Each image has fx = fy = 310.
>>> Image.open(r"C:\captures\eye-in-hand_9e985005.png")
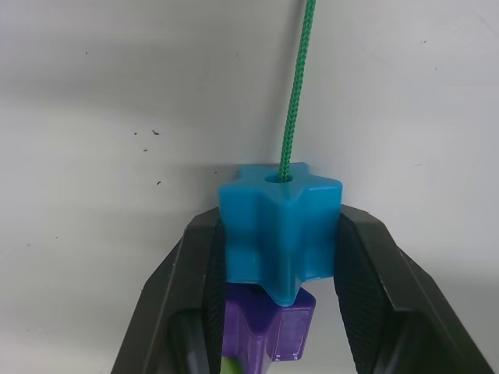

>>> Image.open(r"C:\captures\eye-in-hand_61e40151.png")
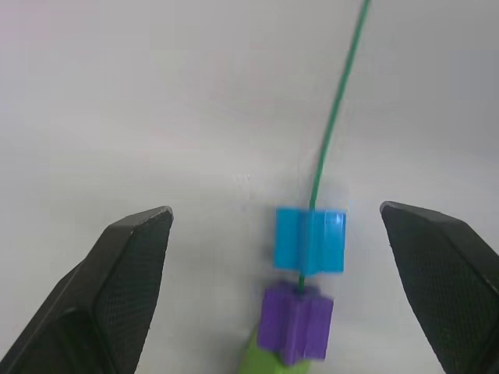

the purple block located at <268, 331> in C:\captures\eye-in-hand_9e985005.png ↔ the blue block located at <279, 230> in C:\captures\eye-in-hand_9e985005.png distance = 3.9 centimetres
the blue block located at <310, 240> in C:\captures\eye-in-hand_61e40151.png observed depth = 12.9 centimetres
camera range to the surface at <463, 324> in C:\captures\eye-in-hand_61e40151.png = 6.3 centimetres
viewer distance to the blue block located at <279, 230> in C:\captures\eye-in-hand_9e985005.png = 7.5 centimetres
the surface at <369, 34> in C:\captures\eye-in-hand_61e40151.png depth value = 15.2 centimetres
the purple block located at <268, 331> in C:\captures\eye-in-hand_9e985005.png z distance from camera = 9.4 centimetres
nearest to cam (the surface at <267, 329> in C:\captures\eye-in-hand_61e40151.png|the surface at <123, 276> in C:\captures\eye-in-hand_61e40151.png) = The surface at <123, 276> in C:\captures\eye-in-hand_61e40151.png
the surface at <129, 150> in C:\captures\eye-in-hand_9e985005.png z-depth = 9.7 centimetres
